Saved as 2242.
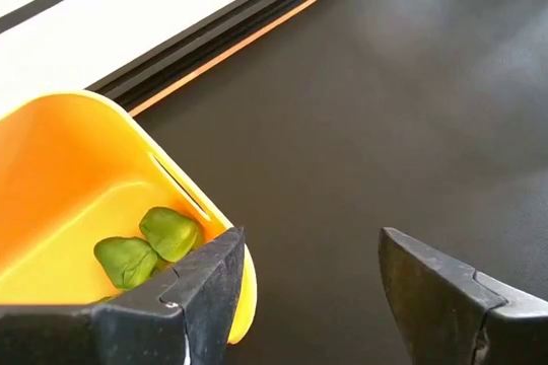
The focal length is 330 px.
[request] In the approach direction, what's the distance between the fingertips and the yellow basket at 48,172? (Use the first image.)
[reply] Projected onto the approach axis, the distance from the fingertips to the yellow basket at 48,172 comes to 7.8 cm.
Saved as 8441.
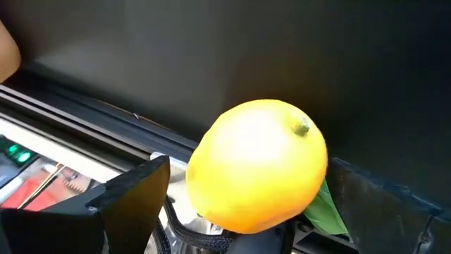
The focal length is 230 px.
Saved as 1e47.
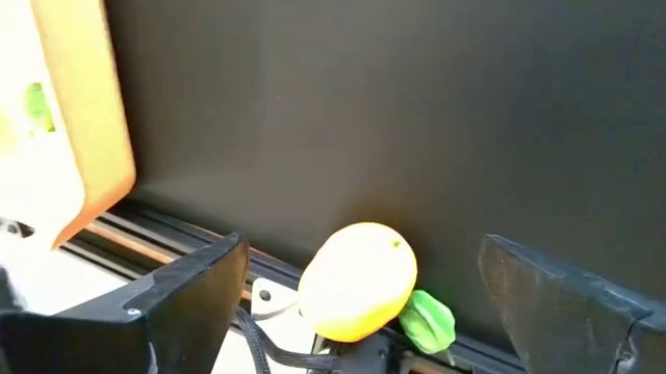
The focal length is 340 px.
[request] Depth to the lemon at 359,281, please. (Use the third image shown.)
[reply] Looking through the camera, the lemon at 359,281 is about 18.3 cm away.
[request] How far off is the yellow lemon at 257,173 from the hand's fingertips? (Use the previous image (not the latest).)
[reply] The yellow lemon at 257,173 sits 2.3 cm from the gripper's fingertips.
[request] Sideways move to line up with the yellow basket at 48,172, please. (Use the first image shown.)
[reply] Measured left/right from the fingertips, the yellow basket at 48,172 sits 14.3 cm to the left.
